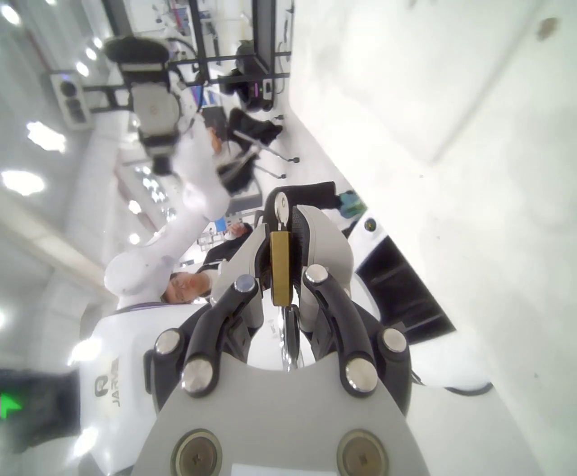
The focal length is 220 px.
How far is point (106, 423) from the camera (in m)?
0.303
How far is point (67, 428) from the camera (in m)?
0.363
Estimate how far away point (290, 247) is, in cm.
9.9
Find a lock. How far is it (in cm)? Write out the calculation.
Position in the image: (280, 270)
Edge pixels: (279, 230), (282, 306)
Size in pixels = √((282 − 279)² + (306 − 230)²) = 76 px
Real size ≈ 3.4 cm
Depth = focal length × real size / size in pixels = 220 × 3.4 / 76 = 9.8 cm
